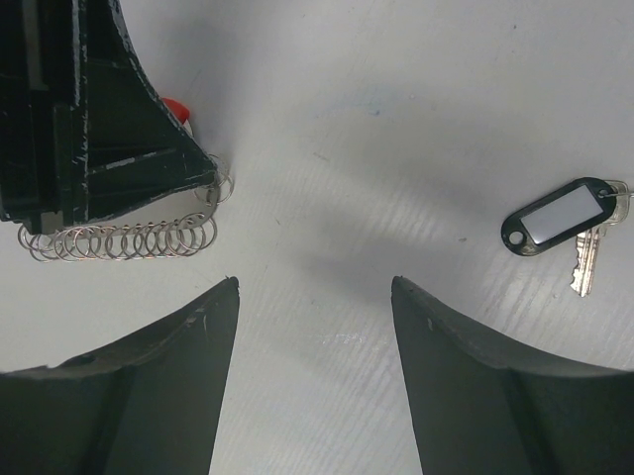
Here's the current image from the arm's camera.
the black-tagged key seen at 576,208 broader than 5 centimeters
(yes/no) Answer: No.
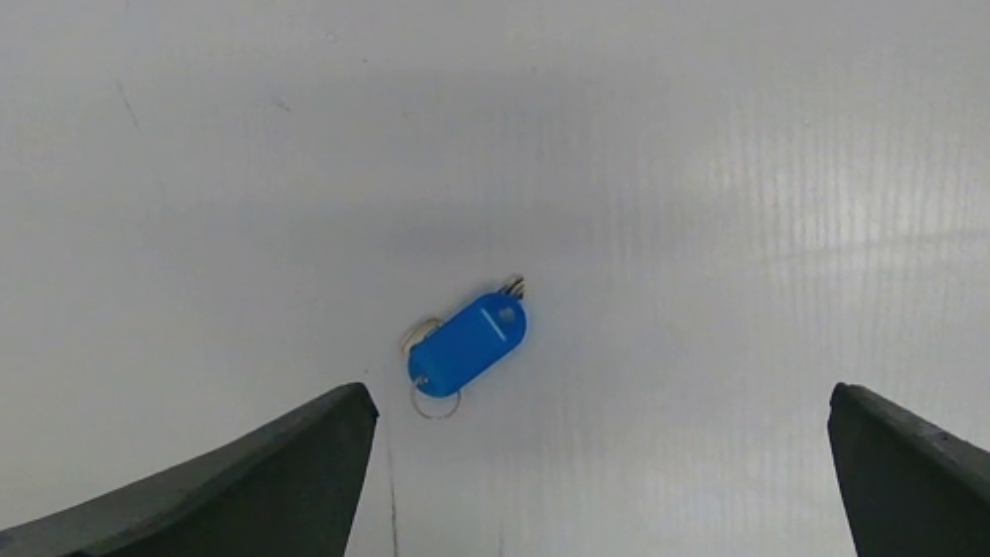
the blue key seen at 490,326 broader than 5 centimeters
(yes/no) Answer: No.
